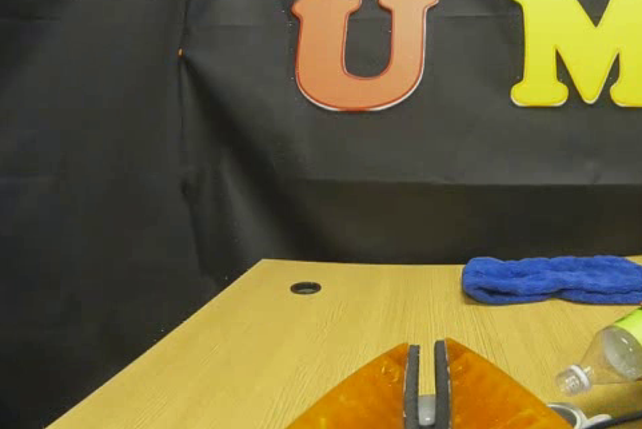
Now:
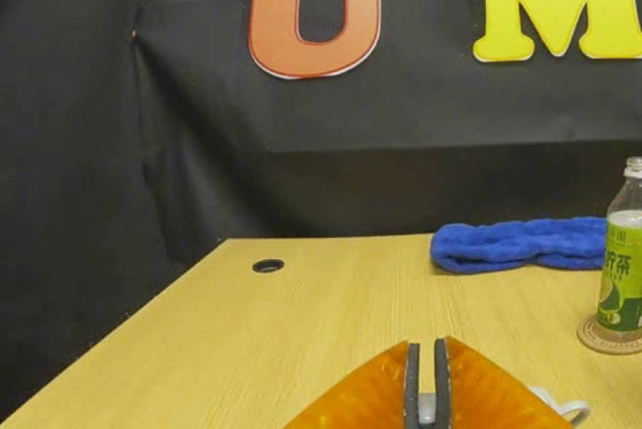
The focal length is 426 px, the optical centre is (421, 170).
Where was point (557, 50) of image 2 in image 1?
[589, 97]
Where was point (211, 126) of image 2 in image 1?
[253, 149]
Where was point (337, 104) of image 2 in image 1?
[378, 138]
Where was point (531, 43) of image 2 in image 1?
[566, 90]
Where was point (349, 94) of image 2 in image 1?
[390, 129]
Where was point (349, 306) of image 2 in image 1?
[386, 331]
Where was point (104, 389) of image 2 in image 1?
[152, 399]
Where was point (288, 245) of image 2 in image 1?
[325, 269]
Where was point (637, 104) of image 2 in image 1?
out of view
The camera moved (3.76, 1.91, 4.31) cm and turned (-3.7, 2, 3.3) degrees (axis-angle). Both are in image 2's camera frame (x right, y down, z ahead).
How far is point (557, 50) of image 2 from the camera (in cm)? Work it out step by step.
Match in image 1: (589, 97)
Lens distortion: too large to triangulate
Depth by eye ≈ 70.4 cm
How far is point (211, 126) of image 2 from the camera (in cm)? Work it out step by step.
Match in image 1: (253, 149)
Lens distortion: too large to triangulate
Depth by eye ≈ 76.8 cm
